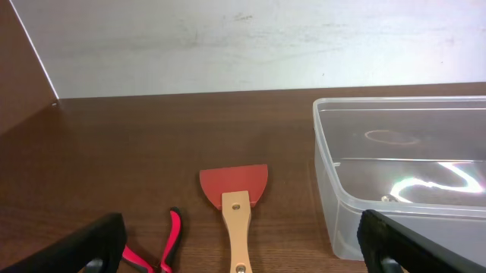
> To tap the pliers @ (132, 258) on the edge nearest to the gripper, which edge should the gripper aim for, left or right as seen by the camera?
Right.
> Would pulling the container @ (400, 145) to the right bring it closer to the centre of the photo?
No.
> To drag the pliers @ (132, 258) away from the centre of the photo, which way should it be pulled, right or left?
Left.
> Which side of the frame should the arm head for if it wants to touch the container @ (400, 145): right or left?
Right.
